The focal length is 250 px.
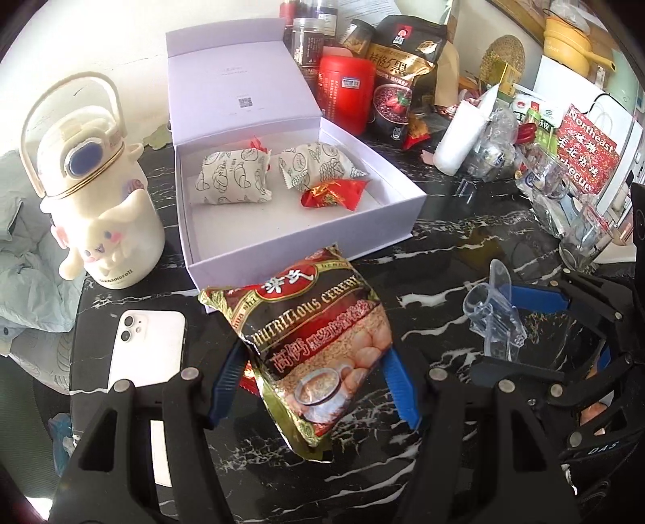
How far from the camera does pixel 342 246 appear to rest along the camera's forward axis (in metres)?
0.216

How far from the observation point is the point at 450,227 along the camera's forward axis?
28.7cm

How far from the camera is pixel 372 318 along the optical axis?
93mm

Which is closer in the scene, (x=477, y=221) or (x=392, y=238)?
(x=392, y=238)

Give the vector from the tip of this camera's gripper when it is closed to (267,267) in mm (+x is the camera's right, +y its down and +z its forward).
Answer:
(-37, -27, 58)

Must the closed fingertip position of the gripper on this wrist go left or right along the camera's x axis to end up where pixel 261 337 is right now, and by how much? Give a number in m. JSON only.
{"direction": "left", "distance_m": 0.020}

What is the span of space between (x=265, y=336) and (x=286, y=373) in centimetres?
1.6

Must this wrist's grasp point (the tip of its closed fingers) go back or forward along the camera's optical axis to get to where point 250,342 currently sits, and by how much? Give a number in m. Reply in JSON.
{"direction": "back", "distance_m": 0.040}

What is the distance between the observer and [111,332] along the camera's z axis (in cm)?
16.6

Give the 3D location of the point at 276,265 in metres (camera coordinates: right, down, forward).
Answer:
(-0.030, 0.005, 0.192)

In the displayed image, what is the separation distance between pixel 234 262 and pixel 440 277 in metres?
0.200

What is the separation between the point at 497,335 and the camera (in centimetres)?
11.3

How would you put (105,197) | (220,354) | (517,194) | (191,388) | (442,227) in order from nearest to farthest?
(191,388), (220,354), (105,197), (442,227), (517,194)

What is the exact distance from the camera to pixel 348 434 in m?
0.141

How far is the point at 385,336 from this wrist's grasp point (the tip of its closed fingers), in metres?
0.048

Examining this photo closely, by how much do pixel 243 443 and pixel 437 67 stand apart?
0.633 m

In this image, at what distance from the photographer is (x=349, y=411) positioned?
0.152 metres

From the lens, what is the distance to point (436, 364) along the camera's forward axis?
0.578 ft

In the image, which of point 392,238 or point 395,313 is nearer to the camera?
point 395,313

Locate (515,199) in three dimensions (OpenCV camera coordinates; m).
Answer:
(0.409, -0.119, 0.370)

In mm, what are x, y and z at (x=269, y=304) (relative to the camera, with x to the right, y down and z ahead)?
(-18, 18, 95)

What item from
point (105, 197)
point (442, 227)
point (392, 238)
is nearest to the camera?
point (105, 197)

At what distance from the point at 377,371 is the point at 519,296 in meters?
0.120

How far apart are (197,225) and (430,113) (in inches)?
19.55

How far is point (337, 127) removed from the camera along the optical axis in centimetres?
32.0

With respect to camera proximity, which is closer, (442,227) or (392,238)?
(392,238)

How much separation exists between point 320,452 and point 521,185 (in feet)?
1.851
